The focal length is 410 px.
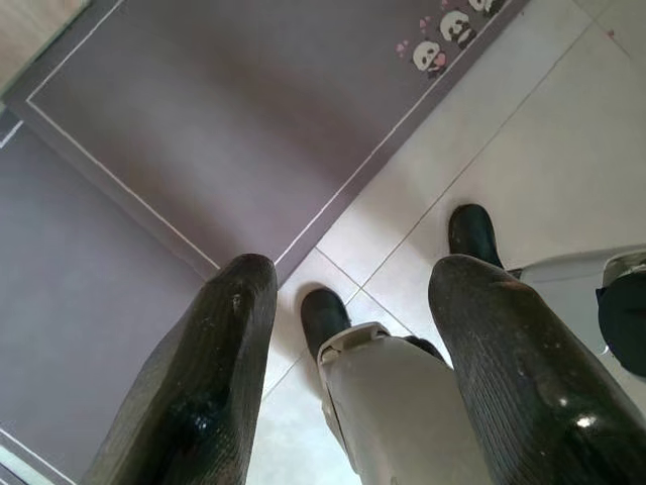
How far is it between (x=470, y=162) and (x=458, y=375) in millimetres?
605

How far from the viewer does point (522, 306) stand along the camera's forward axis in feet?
0.223

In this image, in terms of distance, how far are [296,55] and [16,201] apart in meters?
0.453

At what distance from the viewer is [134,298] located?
0.601 meters

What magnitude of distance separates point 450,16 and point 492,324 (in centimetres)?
67.7

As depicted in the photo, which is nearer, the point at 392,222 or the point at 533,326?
the point at 533,326

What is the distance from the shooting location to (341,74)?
61.1 centimetres

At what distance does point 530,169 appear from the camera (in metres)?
0.648

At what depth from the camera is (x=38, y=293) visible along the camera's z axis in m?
0.594

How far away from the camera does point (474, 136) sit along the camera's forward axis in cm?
63.8

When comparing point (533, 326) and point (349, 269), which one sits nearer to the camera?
point (533, 326)

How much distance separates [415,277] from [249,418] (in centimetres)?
59.4

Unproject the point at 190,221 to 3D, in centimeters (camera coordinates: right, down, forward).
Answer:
(-19.7, -2.4, 60.1)

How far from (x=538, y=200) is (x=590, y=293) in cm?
35.6

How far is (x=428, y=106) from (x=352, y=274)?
11.14 inches

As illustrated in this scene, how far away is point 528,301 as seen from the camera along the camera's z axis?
6.9 centimetres

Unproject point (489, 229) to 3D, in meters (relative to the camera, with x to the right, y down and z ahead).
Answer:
(0.252, -0.013, 0.623)

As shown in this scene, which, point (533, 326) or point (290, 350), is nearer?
point (533, 326)

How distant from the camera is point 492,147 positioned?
2.104ft

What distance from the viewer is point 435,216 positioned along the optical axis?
64.1 cm

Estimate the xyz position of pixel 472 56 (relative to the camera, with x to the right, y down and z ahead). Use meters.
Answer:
(0.230, -0.281, 0.630)
